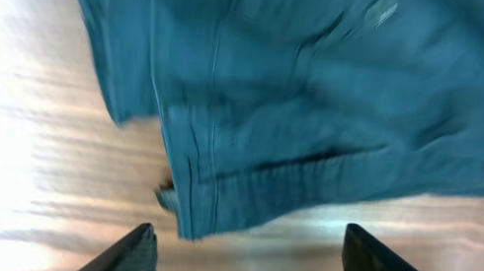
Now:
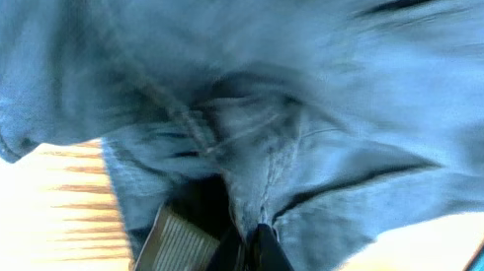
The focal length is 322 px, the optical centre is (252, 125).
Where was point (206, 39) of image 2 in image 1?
[229, 59]
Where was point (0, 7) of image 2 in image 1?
[117, 47]
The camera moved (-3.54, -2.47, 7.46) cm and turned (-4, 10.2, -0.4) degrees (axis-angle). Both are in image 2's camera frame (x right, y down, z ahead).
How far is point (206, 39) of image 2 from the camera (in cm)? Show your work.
In image 1: (229, 59)
Lens distortion: small
Without the rotation = (229, 59) rotated by (4, -10.2, 0.4) degrees = (170, 32)
Disparity in x = 170 - 206 = -36 px
Pixels from centre = 170 - 252 = -82 px
Depth = (focal length × move right - pixels from centre × move ahead) / disparity = (322 × (-3.54) - (-82) × 7.46) / (-36) = (-1139.88 - (-611.72)) / (-36) = -528.16 / (-36) = 14.7 cm
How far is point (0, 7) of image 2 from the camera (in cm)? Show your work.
In image 1: (117, 47)
Lens distortion: small
Without the rotation = (117, 47) rotated by (4, -10.2, 0.4) degrees = (40, 12)
Disparity in x = 40 - 0 = 40 px
Pixels from centre = 40 - 252 = -212 px
Depth = (focal length × move right - pixels from centre × move ahead) / disparity = (322 × (-3.54) - (-212) × 7.46) / 40 = (-1139.88 - (-1581.52)) / 40 = 441.64 / 40 = 11.0 cm
